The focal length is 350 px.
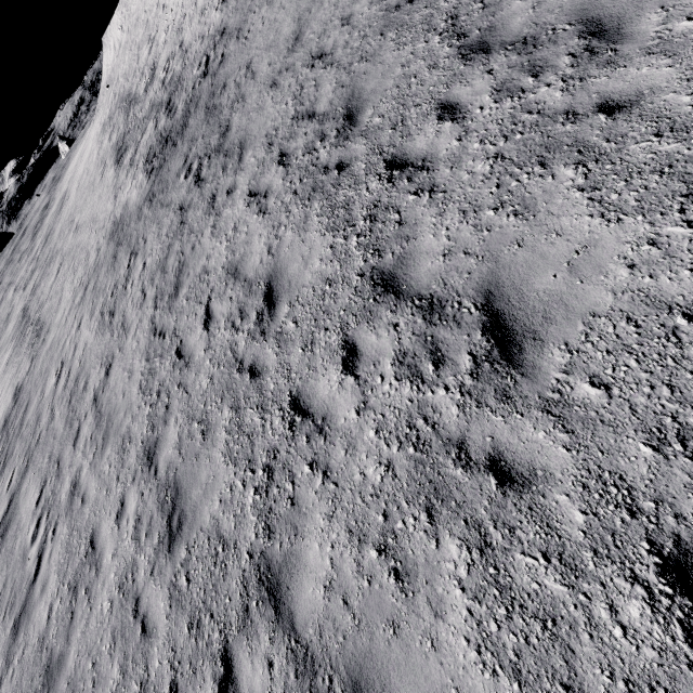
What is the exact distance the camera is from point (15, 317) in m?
28.9

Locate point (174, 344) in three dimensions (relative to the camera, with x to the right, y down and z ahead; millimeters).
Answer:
(-3932, -37, 7938)

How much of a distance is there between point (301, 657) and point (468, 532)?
7.56 ft

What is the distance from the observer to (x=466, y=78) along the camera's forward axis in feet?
17.6

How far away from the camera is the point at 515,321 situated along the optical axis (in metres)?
3.61

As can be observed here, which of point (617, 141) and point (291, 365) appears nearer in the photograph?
point (617, 141)

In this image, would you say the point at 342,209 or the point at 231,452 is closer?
the point at 231,452

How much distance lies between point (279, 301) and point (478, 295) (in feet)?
11.3

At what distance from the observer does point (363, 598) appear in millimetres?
3510

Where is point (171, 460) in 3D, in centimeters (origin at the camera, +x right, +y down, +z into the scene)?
(-322, 210, 638)

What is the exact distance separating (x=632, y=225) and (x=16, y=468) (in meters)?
17.5

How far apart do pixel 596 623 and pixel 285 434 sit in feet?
12.1

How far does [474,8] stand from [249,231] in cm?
568

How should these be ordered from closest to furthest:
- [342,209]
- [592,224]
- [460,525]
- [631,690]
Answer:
[631,690]
[460,525]
[592,224]
[342,209]

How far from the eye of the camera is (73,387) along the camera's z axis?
11305 mm

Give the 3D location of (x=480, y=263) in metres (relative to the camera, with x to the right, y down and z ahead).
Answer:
(1.58, -0.98, 4.08)

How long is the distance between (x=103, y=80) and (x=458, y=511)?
223ft

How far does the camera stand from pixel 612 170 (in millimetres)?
3576

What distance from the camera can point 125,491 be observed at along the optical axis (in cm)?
698

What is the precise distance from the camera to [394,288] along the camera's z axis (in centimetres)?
471

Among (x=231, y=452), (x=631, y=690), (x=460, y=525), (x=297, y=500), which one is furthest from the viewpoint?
(x=231, y=452)

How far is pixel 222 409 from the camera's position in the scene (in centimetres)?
601

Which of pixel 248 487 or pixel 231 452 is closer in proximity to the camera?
pixel 248 487
